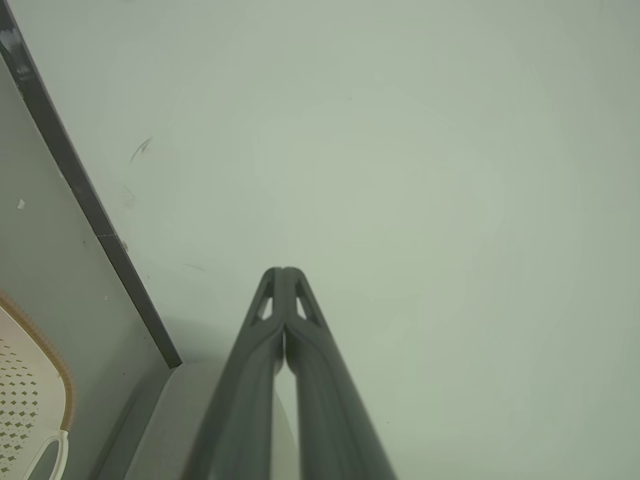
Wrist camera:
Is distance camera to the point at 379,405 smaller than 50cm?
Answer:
no
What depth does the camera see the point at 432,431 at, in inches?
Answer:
about 38.0in
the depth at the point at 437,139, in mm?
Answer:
about 522mm
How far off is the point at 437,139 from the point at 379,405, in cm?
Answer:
about 71.4cm
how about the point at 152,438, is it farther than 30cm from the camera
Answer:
yes
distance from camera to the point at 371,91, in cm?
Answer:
about 48.4cm
